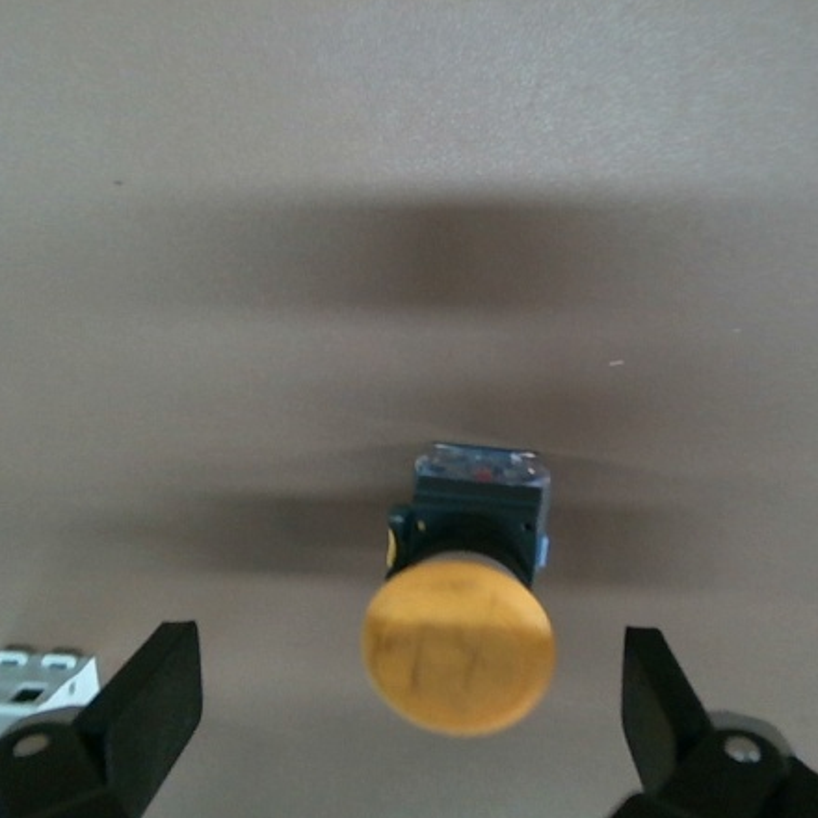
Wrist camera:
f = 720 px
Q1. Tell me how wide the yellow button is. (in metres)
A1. around 0.037 meters

